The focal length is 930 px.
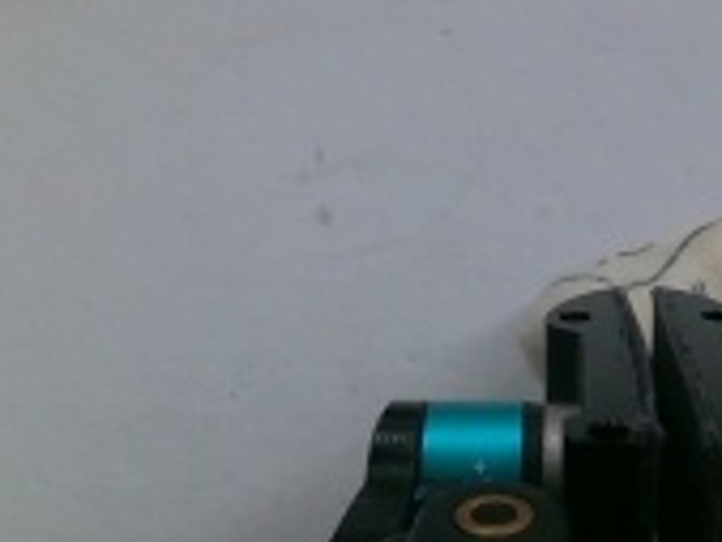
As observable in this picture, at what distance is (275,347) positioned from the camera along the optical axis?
5.20 inches

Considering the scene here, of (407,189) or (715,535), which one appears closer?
(715,535)

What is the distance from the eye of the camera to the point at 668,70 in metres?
0.161

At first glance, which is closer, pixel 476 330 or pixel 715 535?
pixel 715 535

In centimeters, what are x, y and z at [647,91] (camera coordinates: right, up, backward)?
(5.0, 3.2, -15.8)

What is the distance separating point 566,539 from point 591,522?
1.1 cm

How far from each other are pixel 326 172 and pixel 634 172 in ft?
0.162

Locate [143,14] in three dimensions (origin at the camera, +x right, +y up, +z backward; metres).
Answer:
(-0.037, 0.045, -0.176)

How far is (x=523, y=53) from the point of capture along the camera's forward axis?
165mm

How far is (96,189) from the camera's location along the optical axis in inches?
5.97

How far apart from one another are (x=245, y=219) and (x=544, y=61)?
6.0 centimetres

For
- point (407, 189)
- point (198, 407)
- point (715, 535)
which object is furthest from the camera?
point (407, 189)

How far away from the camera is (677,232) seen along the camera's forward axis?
139mm

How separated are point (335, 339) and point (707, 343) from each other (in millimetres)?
59

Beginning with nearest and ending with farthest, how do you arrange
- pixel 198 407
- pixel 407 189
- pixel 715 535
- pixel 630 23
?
pixel 715 535 < pixel 198 407 < pixel 407 189 < pixel 630 23

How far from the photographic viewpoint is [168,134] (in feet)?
0.518

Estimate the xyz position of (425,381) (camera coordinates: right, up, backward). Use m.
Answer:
(0.009, -0.015, -0.127)

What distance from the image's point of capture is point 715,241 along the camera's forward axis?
0.452 ft

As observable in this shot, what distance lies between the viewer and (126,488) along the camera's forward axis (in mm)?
121

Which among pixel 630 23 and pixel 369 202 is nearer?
pixel 369 202

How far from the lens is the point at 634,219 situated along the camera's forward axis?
141mm

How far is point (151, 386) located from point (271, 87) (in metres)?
0.058

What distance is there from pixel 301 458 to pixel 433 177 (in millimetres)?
51
